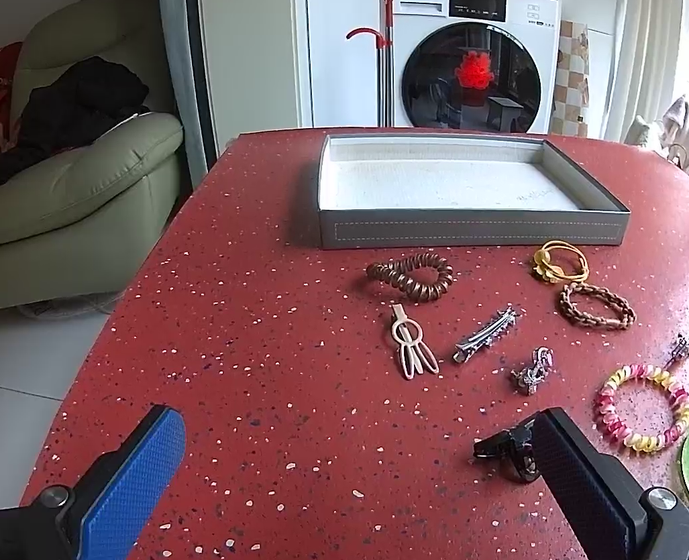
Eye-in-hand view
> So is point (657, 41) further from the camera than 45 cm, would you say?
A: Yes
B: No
A
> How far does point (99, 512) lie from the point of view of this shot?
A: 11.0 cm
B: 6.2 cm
B
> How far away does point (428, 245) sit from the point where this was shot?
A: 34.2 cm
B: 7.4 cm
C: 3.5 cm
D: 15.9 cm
A
